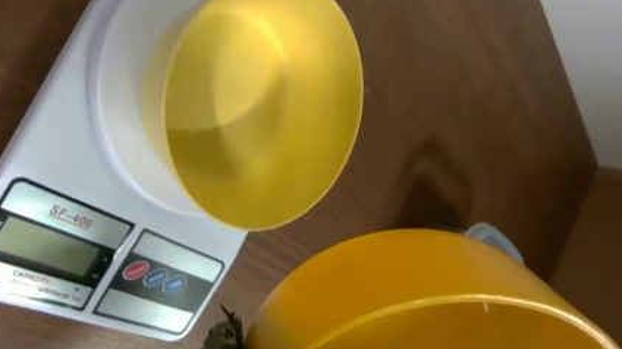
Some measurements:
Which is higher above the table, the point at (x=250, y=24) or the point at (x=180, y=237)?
The point at (x=250, y=24) is higher.
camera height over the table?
It's 25.4 centimeters up.
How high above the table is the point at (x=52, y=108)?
Its height is 2.3 centimeters.
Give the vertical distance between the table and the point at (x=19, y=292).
It's 1.6 centimeters up.
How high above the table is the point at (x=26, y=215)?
Its height is 2.1 centimeters.
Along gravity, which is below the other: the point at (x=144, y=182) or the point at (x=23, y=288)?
The point at (x=23, y=288) is lower.
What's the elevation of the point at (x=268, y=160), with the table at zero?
It's 4.8 centimeters up.
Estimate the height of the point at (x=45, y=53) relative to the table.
Its height is 0.0 centimeters.
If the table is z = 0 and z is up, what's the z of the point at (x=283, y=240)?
It's 0.0 centimeters up.
